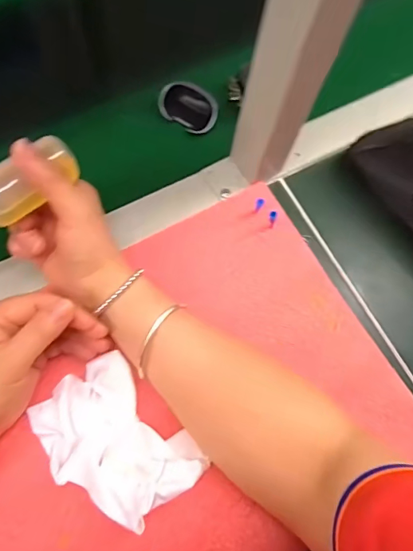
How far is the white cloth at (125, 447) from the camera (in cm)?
30.6
